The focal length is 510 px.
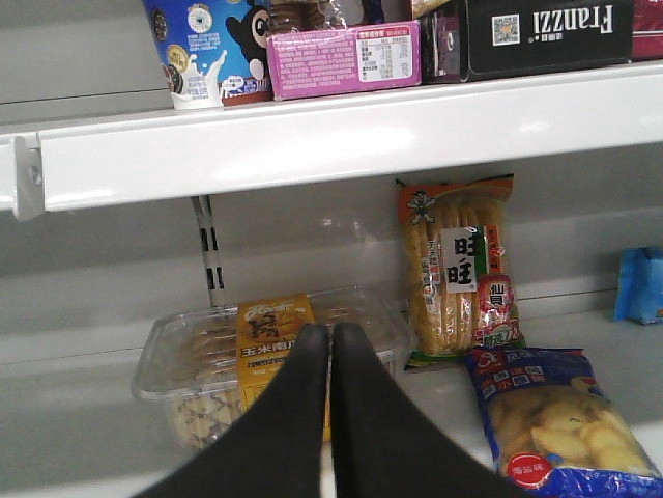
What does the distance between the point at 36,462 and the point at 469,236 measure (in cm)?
48.3

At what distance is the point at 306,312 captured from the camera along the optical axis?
0.500m

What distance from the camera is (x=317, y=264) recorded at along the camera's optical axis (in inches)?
24.28

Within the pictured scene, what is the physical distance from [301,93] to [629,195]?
510 millimetres

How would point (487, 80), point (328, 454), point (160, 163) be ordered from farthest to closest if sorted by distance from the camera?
point (487, 80) > point (160, 163) > point (328, 454)

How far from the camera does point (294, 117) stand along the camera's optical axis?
0.668 ft

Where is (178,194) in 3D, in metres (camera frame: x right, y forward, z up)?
(-0.060, 0.202, 0.014)

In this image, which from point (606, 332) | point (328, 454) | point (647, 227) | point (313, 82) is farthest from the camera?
point (647, 227)

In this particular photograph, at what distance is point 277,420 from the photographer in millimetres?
76

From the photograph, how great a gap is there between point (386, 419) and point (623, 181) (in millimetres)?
651

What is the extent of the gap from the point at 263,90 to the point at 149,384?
0.258m

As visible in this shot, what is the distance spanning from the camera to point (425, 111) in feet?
0.679

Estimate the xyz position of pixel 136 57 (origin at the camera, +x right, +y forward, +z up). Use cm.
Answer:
(-20.5, 54.0, 18.2)

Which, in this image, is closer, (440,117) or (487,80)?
(440,117)

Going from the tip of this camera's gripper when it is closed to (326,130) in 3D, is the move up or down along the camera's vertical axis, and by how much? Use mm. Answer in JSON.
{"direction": "up", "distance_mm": 70}

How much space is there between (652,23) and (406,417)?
302mm

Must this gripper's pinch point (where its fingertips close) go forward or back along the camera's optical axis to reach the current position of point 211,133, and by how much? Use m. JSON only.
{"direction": "forward", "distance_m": 0.082}

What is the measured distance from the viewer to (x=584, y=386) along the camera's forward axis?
17.23 inches

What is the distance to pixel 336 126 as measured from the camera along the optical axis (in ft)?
0.673

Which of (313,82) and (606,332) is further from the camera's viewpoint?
(606,332)

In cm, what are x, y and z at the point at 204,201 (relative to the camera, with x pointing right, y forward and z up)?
(-14.6, 58.7, 3.3)

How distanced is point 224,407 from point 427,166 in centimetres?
30.4

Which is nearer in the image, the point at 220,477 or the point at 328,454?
the point at 220,477

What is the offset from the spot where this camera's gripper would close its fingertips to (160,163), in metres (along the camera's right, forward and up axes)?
(-0.067, 0.081, 0.056)

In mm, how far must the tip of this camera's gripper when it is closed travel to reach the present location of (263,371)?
309

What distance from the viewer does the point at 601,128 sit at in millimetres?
212

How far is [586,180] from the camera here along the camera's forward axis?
617 millimetres
